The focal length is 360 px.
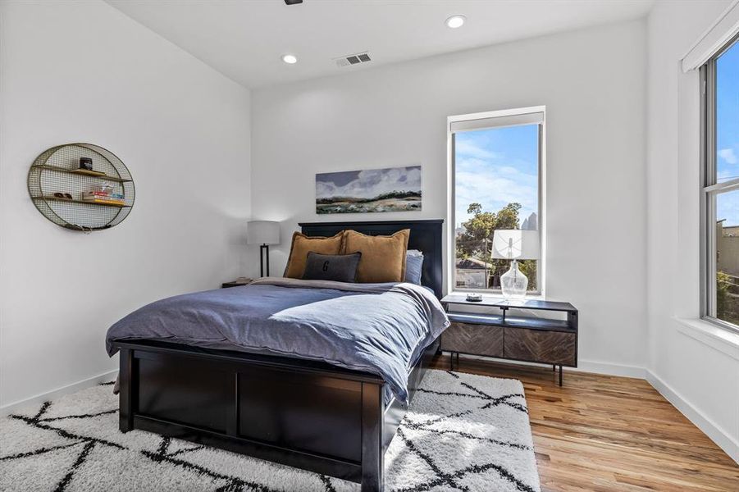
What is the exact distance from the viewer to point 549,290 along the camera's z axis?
10.5ft

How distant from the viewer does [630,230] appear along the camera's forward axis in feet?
9.77

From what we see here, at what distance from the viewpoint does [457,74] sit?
351 cm

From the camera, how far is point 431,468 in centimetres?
170

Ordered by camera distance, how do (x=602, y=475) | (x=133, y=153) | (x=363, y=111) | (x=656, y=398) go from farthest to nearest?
(x=363, y=111) > (x=133, y=153) > (x=656, y=398) > (x=602, y=475)

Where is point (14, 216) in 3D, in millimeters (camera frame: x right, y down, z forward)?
(-2256, -190, 2299)

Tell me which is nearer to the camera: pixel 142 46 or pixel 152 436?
pixel 152 436

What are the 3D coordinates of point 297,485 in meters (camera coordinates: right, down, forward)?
(-0.32, 1.05, 1.59)

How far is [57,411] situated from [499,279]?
3.51m

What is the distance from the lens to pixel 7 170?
2.26 meters

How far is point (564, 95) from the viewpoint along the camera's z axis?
317cm

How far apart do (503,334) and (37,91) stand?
12.2ft

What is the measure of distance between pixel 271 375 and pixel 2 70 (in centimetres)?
255

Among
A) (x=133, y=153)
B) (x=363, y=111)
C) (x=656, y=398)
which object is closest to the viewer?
(x=656, y=398)

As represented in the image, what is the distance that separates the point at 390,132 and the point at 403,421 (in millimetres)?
2738

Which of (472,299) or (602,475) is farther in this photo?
(472,299)

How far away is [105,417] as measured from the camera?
2.19 m

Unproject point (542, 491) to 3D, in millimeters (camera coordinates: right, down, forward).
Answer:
(746, 1059, 1561)

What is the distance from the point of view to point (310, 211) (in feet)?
13.4

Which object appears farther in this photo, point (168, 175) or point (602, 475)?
point (168, 175)

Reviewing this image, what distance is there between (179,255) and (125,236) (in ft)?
1.77

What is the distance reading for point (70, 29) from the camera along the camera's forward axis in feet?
8.49

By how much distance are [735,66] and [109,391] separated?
178 inches
